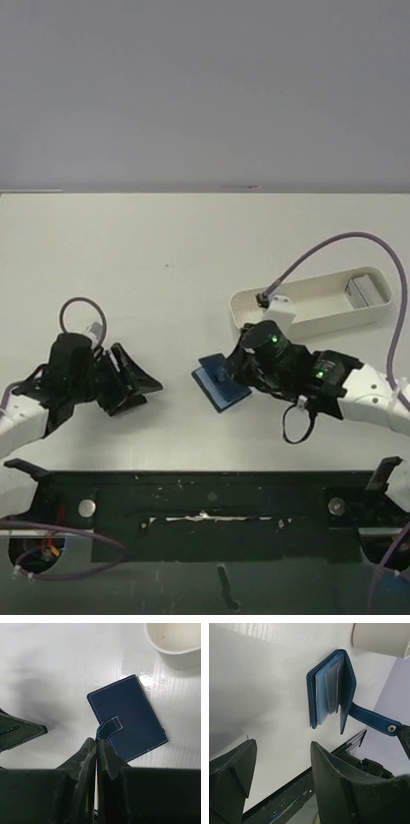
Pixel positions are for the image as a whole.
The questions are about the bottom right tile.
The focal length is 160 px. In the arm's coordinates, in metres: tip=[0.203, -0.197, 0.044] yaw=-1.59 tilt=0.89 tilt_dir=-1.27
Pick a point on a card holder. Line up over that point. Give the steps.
Card holder: at (330, 690)
Where the gripper would land: (255, 726)
Gap right in the picture ≈ 0.133 m
Gap up in the picture ≈ -0.002 m
Picture right, in the arm's axes = (cos(yaw), sin(yaw)) = (cos(-1.59), sin(-1.59)) = (-0.019, -1.000)
Picture up, in the arm's axes = (-sin(yaw), cos(yaw)) = (1.000, -0.019)
Move = gap right × picture right + gap up × picture up = 0.133 × (-0.019, -1.000) + (-0.002) × (1.000, -0.019) = (-0.005, -0.133) m
New position = tip + move = (0.203, -0.197) + (-0.005, -0.133) = (0.198, -0.330) m
Distance to move = √((-0.005)² + (-0.133)²) = 0.133 m
Lined up already (within 0.02 m)? 0.133 ≥ 0.02, so no
